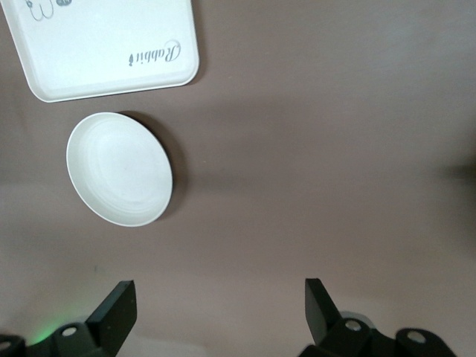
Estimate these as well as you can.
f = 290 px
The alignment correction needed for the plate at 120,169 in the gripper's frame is eight inches to the left and one inch up.
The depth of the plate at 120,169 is twenty inches.
